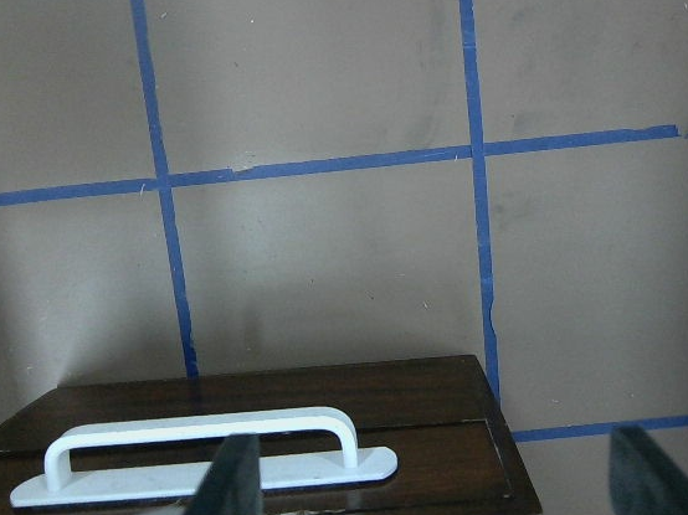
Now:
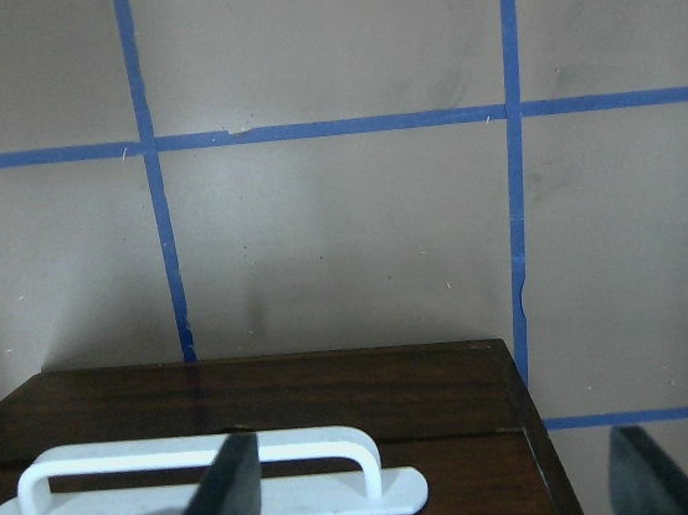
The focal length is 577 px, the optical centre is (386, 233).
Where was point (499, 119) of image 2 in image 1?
[466, 158]
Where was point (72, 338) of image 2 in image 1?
[87, 355]
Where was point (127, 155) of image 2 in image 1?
[144, 190]
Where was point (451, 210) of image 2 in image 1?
[426, 237]
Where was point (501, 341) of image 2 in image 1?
[474, 357]
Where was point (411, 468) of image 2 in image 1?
[385, 447]
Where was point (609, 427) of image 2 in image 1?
[577, 437]
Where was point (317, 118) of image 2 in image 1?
[309, 157]
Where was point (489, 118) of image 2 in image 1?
[457, 157]
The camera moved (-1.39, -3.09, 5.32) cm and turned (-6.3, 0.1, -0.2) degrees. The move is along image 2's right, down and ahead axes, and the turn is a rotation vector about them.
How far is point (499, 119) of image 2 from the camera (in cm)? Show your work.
Match in image 1: (466, 158)
Lens distortion: small
With the camera's turn undone = (466, 158) rotated by (6.3, -0.1, 0.2) degrees = (467, 93)
Parallax in x = 467 - 499 = -32 px
Pixels from centre = 467 - 386 = 81 px
Depth = (focal length × move right - pixels from centre × move ahead) / parallax = (577 × (-1.39) - 81 × 5.32) / (-32) = (-802.03 - 430.92) / (-32) = -1232.95 / (-32) = 38.5 cm
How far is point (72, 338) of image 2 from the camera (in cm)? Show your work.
Match in image 1: (87, 355)
Lens distortion: small
With the camera's turn undone = (87, 355) rotated by (6.3, -0.1, 0.2) degrees = (90, 289)
Parallax in y = 289 - 338 = -49 px
Pixels from centre = 289 - 233 = 56 px
Depth = (focal length × move down - pixels from centre × move ahead) / parallax = (577 × (-3.09) - 56 × 5.32) / (-49) = (-1782.93 - 297.92) / (-49) = -2080.85 / (-49) = 42.5 cm
